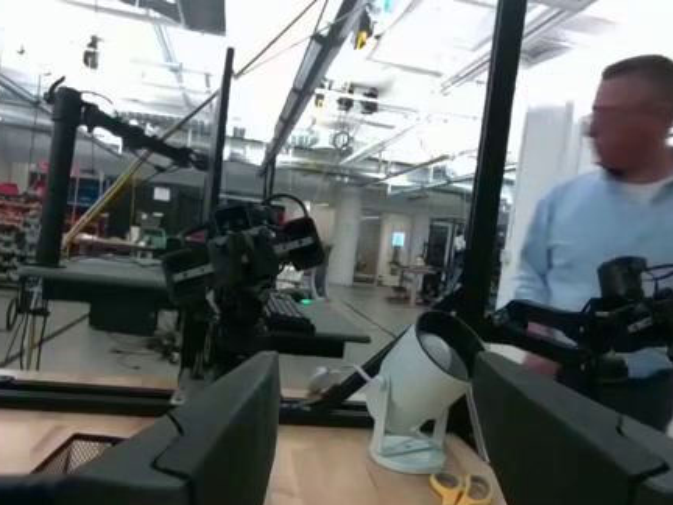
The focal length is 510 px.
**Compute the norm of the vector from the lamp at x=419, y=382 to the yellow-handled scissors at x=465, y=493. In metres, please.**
0.140

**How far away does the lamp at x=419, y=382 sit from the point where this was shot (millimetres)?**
627

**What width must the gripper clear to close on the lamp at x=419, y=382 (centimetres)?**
10.8

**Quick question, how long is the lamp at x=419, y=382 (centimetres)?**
21.8

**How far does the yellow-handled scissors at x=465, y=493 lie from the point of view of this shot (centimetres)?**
60.1

